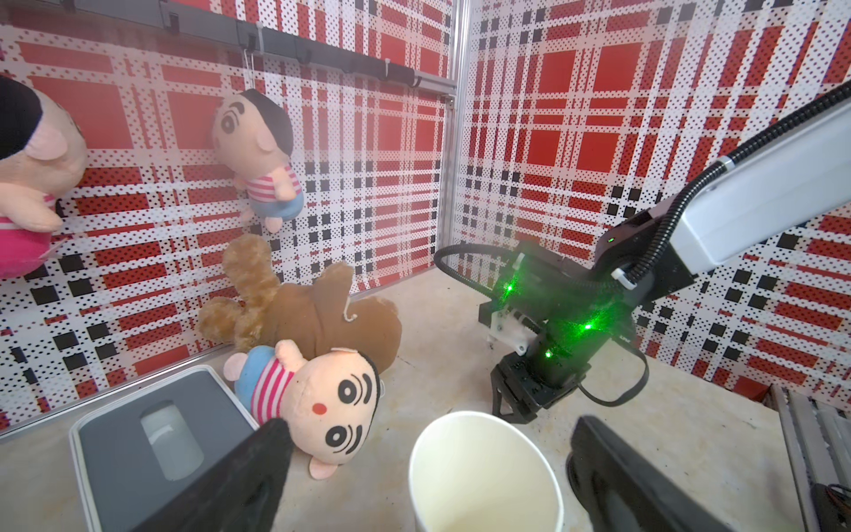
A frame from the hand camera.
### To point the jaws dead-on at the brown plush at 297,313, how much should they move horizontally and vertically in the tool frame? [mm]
Left by 184 millimetres; down by 156 millimetres

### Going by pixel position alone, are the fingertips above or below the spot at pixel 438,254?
Below

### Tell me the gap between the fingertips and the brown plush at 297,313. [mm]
367 millimetres

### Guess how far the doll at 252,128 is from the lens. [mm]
396 millimetres

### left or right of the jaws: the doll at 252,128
Left

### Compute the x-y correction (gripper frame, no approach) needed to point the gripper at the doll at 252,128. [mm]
Left by 235 millimetres; up by 59 millimetres

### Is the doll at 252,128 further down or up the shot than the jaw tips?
Up

